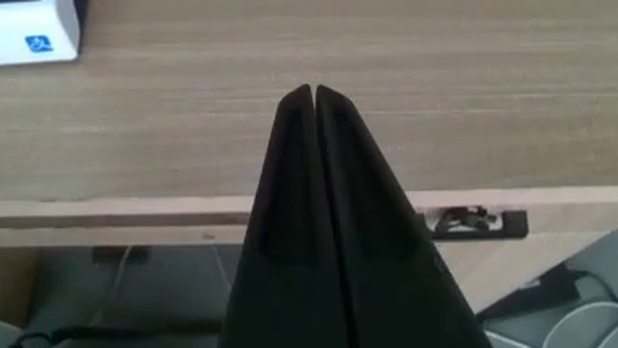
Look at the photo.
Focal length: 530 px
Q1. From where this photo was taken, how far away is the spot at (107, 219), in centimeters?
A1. Depth: 38.9 cm.

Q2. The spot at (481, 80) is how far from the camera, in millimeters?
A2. It's roughly 408 mm from the lens.

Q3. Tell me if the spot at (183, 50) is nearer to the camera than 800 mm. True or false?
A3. True

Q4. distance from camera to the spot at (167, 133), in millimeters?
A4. I'd estimate 376 mm.

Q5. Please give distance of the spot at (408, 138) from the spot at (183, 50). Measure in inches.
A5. Just about 7.4 in.

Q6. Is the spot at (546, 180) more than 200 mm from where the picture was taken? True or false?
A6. True

